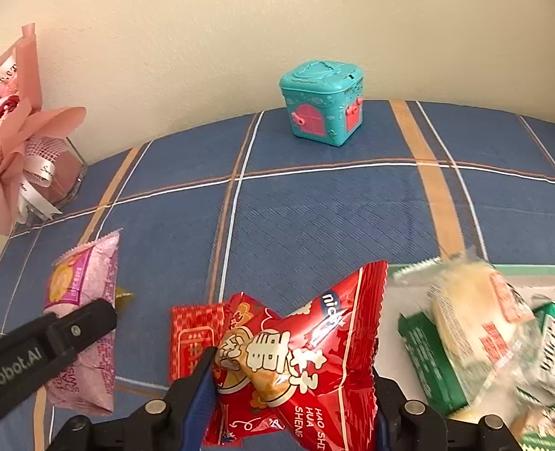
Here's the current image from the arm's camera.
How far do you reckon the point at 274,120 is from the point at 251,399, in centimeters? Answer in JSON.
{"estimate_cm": 37.5}
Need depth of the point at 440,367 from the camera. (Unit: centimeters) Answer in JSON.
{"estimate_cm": 13.7}
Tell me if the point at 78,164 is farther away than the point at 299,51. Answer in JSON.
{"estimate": true}
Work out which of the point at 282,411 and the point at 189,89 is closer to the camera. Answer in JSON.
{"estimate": "point at 282,411"}
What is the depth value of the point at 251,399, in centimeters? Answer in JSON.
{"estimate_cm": 8.8}
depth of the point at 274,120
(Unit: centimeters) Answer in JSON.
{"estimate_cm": 39.4}
